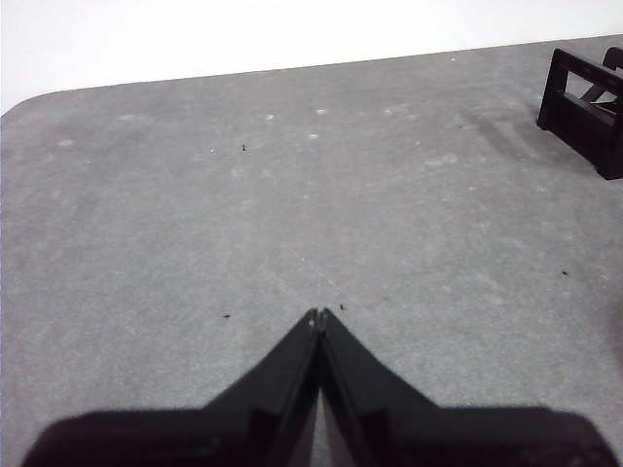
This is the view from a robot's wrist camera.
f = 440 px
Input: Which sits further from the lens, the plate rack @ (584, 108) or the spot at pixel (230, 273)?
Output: the plate rack @ (584, 108)
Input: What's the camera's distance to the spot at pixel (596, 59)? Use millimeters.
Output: roughly 624mm
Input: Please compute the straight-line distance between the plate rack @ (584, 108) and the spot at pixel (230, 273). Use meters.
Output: roughly 0.343m
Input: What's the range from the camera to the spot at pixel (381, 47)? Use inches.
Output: roughly 27.6in
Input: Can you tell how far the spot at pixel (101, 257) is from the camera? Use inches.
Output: roughly 13.3in
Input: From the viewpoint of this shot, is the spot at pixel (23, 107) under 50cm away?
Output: no
